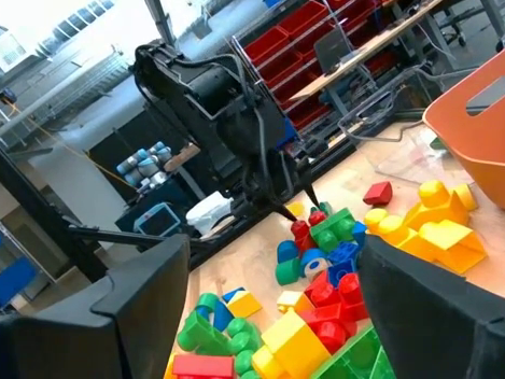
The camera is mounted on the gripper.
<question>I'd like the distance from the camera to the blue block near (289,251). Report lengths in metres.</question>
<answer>about 0.511 metres</answer>
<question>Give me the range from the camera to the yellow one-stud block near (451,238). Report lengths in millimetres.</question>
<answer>about 319 millimetres</answer>
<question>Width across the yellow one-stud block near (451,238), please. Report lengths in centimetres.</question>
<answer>about 4.1 centimetres</answer>
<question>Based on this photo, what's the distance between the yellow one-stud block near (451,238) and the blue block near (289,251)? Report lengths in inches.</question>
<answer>about 9.2 inches</answer>
